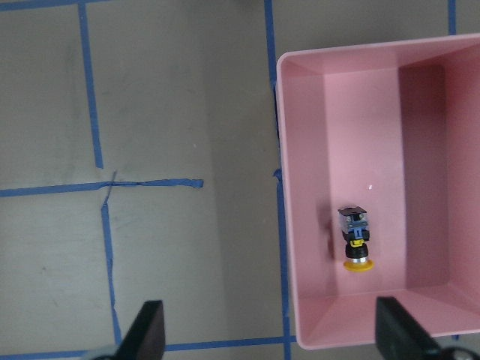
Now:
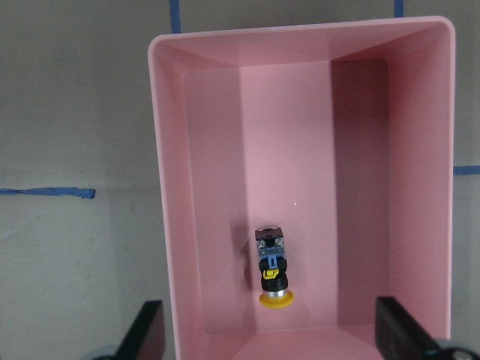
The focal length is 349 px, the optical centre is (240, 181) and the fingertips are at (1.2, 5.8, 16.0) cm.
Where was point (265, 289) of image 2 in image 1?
[350, 257]
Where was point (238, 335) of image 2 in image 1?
[324, 299]
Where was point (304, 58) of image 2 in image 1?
[376, 66]
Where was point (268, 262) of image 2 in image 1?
[354, 233]
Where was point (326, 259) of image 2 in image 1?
[396, 233]
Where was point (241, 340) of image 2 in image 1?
[326, 303]
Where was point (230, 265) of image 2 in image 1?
[316, 239]
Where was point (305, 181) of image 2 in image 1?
[378, 168]
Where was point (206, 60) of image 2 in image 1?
[304, 70]
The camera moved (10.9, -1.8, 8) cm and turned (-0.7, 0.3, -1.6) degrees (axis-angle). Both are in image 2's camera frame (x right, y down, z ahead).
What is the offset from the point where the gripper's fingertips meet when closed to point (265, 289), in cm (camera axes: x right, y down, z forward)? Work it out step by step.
Match in image 1: (350, 257)
Lens distortion: small
Without the rotation = (350, 257) rotated by (0.7, -0.3, 1.6) degrees = (346, 255)
Disparity in x = 346 − 265 = 81 px
Pixels from centre = 346 − 240 = 106 px
Depth = (focal length × move right − pixels from centre × move ahead) ÷ disparity = (349 × 10.9 − 106 × 8) ÷ 81 = (3804.1 − 848) ÷ 81 = 2956.1 ÷ 81 = 36.5 cm
Right of the camera = (x − centre x) × depth ÷ focal length = (265 − 240) × 36.5 ÷ 349 = 2.6 cm
Down from the camera = (y − centre y) × depth ÷ focal length = (289 − 181) × 36.5 ÷ 349 = 11.3 cm
From the fingertips = (right, down, depth) − fingertips = (2.6, 11.3, 36.5) − (1.2, 5.8, 16.0) = (1.4, 5.5, 20.5) cm
Is that point where the fingertips would close? no
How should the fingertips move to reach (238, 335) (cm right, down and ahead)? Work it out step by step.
Match in image 1: (324, 299)
Lens distortion: small
Without the rotation = (324, 299) rotated by (0.7, -0.3, 1.6) degrees = (318, 296)
Disparity in x = 318 − 238 = 80 px
Pixels from centre = 318 − 240 = 78 px
Depth = (focal length × move right − pixels from centre × move ahead) ÷ disparity = (349 × 10.9 − 78 × 8) ÷ 80 = (3804.1 − 624) ÷ 80 = 3180.1 ÷ 80 = 39.8 cm
Right of the camera = (x − centre x) × depth ÷ focal length = (238 − 240) × 39.8 ÷ 349 = -0.2 cm
Down from the camera = (y − centre y) × depth ÷ focal length = (335 − 181) × 39.8 ÷ 349 = 17.6 cm
From the fingertips = (right, down, depth) − fingertips = (-0.2, 17.6, 39.8) − (1.2, 5.8, 16.0) = (-1.4, 11.8, 23.8) cm
Is that point where the fingertips would close? no
